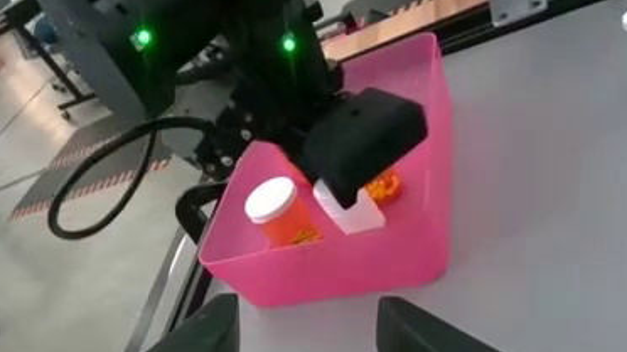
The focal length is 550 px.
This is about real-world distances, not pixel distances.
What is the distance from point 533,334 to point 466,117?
0.238 metres

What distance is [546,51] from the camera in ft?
1.732

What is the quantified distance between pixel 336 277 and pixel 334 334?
0.135ft

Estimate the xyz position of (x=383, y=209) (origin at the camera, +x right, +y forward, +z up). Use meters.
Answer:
(0.057, 0.465, -0.029)

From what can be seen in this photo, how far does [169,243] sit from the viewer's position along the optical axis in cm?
221.8

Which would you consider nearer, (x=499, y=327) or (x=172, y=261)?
(x=499, y=327)

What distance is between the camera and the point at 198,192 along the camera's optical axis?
22.78 inches

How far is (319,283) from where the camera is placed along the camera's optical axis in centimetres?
40.5

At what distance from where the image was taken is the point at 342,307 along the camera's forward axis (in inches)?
15.89

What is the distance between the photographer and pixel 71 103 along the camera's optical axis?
423.3 centimetres

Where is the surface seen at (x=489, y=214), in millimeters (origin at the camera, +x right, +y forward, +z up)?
(126, 407, -29)

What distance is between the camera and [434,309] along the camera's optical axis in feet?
1.202

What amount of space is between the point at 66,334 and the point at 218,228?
194.7 centimetres

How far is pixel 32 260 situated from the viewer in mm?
2706

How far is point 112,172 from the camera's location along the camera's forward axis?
3.067 metres

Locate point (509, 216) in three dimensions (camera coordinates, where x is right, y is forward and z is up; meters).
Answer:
(0.137, 0.399, -0.029)

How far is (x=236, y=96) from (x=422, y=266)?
0.563 feet

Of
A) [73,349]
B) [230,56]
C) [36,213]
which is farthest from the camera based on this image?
[36,213]

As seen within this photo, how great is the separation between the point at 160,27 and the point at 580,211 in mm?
289

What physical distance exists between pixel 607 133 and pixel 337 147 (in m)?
0.235

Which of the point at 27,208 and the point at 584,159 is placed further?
the point at 27,208

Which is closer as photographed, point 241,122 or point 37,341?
point 241,122

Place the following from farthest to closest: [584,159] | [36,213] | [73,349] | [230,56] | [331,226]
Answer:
[36,213] → [73,349] → [331,226] → [584,159] → [230,56]
